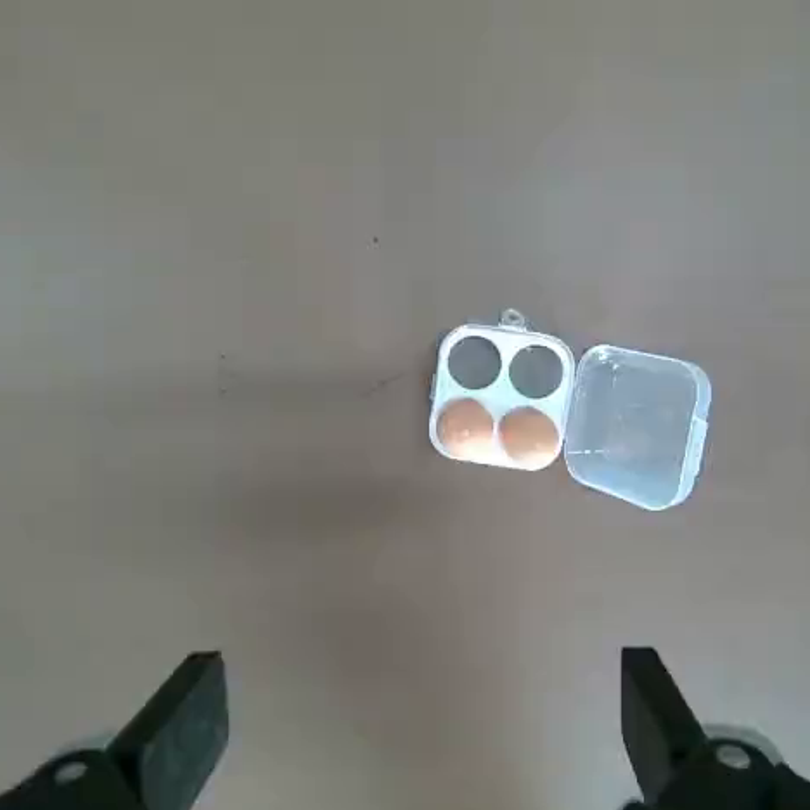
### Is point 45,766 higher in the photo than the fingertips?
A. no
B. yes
A

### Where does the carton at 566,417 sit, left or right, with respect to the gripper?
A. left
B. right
B

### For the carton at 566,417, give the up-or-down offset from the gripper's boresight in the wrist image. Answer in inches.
0.6 inches up

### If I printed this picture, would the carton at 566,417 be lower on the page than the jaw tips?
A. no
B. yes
A

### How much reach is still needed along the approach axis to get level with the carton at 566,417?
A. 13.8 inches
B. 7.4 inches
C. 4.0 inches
A

